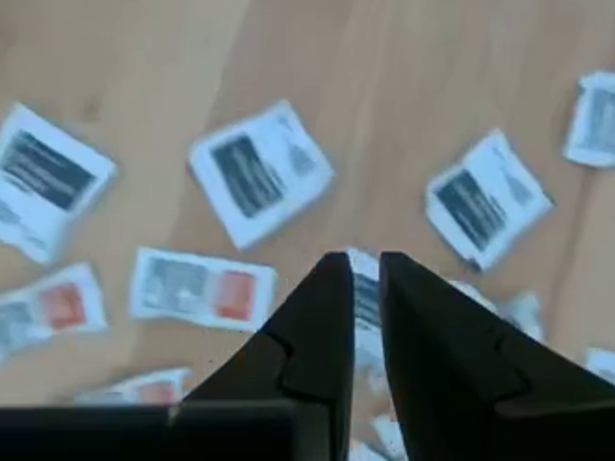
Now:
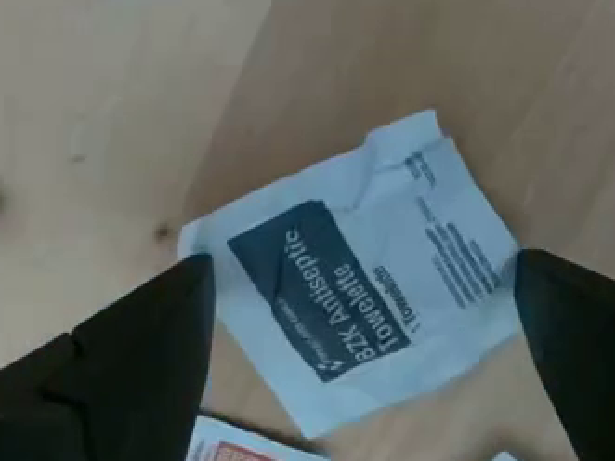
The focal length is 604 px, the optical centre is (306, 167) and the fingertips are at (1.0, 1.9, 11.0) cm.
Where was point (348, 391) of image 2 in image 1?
[257, 223]
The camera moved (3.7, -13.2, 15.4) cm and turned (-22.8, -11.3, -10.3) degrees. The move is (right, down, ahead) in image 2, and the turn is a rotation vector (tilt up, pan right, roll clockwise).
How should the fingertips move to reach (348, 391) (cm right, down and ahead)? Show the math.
Match in image 1: (257, 223)
Lens distortion: small
With the camera's turn undone = (257, 223) rotated by (22.8, 11.3, 10.3) degrees = (391, -22)
Shift in y = -22 − 391 = -413 px
Pixels from centre = -22 − 167 = -189 px
Depth = (focal length × move down − pixels from centre × move ahead) / shift = (604 × (-13.2) − (-189) × 15.4) / (-413) = (-7972.8 − (-2910.6)) / (-413) = -5062.2 / (-413) = 12.3 cm
Right of the camera = (x − centre x) × depth / focal length = (348 − 306) × 12.3 / 604 = 0.9 cm
Down from the camera = (y − centre y) × depth / focal length = (391 − 167) × 12.3 / 604 = 4.6 cm
Offset = (right, down, depth) − fingertips = (0.9, 4.6, 12.3) − (1.0, 1.9, 11.0) = (-0.1, 2.7, 1.3) cm
Between the fingers? no
